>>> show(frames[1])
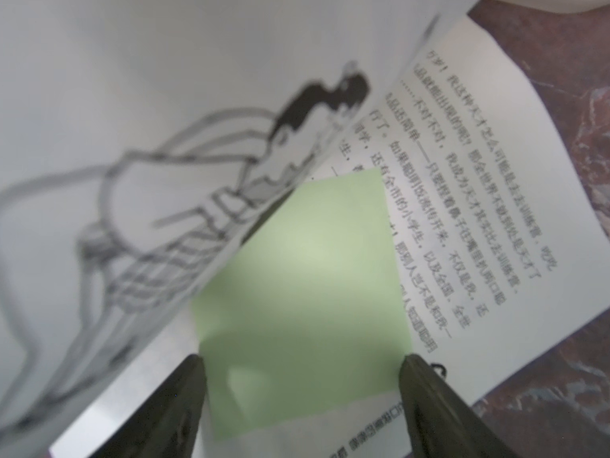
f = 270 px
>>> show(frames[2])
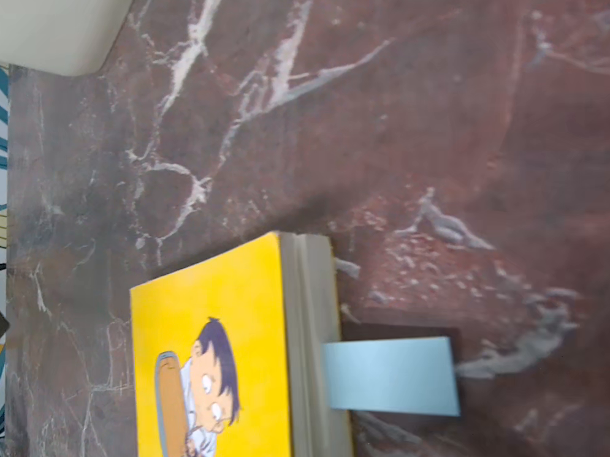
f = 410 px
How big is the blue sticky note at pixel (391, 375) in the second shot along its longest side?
Approximately 4.0 cm.

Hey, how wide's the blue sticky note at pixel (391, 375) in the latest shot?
Best guess: 2.0 cm.

